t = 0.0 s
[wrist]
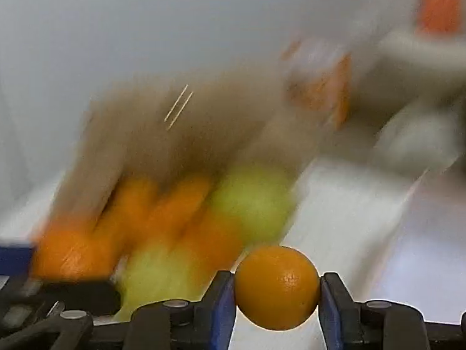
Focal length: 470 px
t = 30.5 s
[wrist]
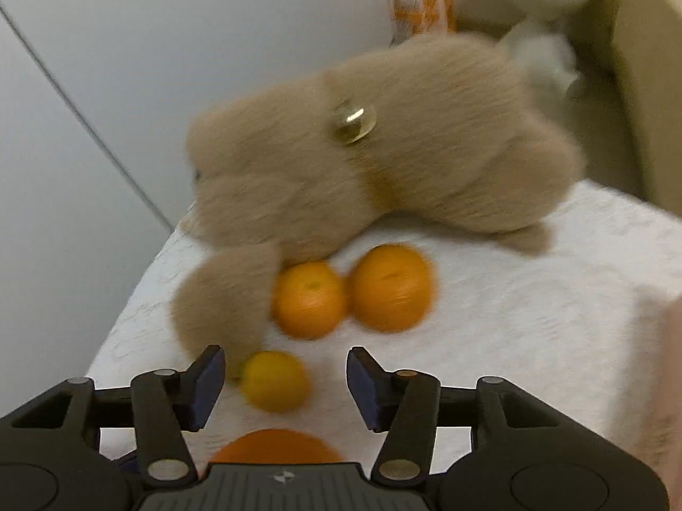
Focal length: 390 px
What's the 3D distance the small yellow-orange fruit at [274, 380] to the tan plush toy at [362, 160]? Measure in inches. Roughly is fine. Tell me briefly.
Just about 5 inches.
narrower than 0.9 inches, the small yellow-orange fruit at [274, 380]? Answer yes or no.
No.
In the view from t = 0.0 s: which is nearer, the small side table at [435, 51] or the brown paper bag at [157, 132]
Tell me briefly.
The brown paper bag, it seems.
